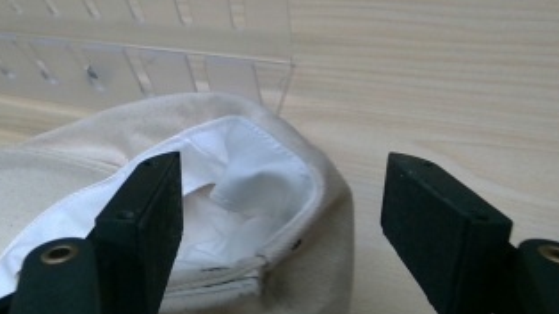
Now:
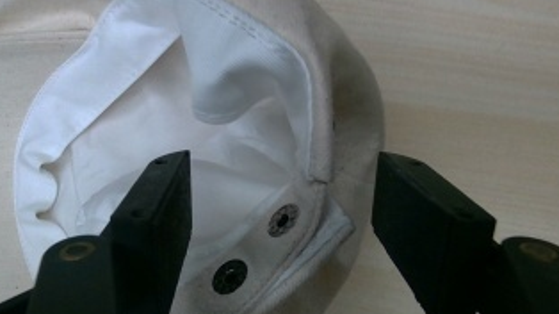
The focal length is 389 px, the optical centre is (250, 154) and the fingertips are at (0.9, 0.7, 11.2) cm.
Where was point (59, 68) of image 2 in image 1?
[81, 190]
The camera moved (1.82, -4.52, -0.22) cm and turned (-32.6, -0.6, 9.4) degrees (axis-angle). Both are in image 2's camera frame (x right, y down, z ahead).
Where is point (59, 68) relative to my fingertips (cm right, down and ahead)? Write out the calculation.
Same point in image 1: (81, 190)
Lens distortion: small
Without the rotation = (81, 190) rotated by (32.6, 0.6, -9.4) degrees = (59, -13)
Disparity in y = -13 - 68 = -81 px
Pixels from centre = -13 - 154 = -167 px
Depth = (focal length * move down - pixels from centre * move ahead) / disparity = (389 * (-4.52) - (-167) * (-0.22)) / (-81) = (-1758.28 - 36.74) / (-81) = -1795.02 / (-81) = 22.2 cm
Right of the camera = (x - centre x) * depth / focal length = (59 - 250) * 22.2 / 389 = -10.9 cm
Down from the camera = (y - centre y) * depth / focal length = (68 - 154) * 22.2 / 389 = -4.9 cm
From the fingertips = (right, down, depth) - fingertips = (-10.9, -4.9, 22.2) - (0.9, 0.7, 11.2) = (-11.8, -5.6, 11.0) cm
Between the fingers? no
